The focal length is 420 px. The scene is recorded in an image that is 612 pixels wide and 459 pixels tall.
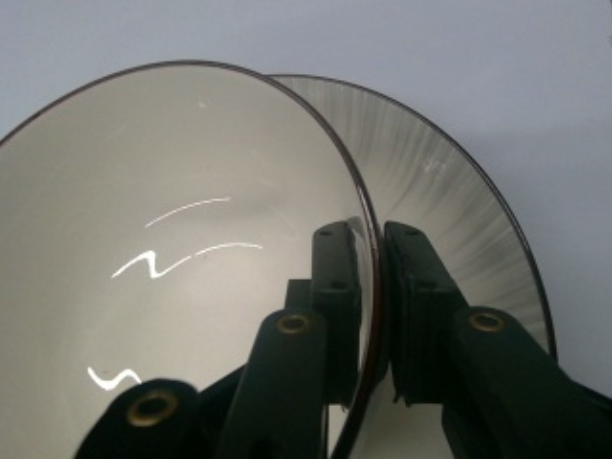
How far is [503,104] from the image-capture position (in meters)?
0.15

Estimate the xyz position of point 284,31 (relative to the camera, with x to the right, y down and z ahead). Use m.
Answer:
(-0.010, -0.093, 0.194)

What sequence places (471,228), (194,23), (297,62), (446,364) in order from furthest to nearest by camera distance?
(194,23), (297,62), (471,228), (446,364)

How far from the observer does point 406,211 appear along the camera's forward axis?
0.440 ft

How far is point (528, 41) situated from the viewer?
0.16 m

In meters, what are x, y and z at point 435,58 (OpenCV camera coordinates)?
(0.052, -0.069, 0.165)

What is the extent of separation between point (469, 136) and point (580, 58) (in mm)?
50

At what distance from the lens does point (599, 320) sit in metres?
0.12

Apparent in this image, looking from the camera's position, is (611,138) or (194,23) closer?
(611,138)

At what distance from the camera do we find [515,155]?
14.3 cm

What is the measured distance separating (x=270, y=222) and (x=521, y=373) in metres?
0.09

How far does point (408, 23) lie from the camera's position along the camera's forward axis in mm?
174

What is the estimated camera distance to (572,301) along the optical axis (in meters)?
0.12

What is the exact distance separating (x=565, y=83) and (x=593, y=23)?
2.8cm

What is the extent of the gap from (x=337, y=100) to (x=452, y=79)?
5.3cm

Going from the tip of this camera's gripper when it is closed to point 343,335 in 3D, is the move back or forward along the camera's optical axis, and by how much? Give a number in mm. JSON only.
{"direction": "back", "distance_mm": 40}

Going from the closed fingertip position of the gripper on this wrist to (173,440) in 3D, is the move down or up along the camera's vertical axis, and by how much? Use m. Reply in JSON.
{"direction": "down", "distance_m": 0.019}

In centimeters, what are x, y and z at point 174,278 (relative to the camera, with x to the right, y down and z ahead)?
(-4.1, 1.6, 13.5)

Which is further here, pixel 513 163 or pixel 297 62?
pixel 297 62

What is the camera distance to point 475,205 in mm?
118

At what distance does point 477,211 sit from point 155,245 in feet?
0.32

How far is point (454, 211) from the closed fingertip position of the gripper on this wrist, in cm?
3.3

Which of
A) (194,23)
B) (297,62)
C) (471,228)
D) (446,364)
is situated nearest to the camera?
(446,364)

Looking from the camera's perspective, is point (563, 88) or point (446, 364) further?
point (563, 88)

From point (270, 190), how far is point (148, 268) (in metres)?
0.05

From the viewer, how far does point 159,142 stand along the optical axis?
10.6 centimetres

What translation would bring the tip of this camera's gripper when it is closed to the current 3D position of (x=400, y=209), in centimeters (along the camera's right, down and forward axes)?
(1.6, -1.3, 2.4)
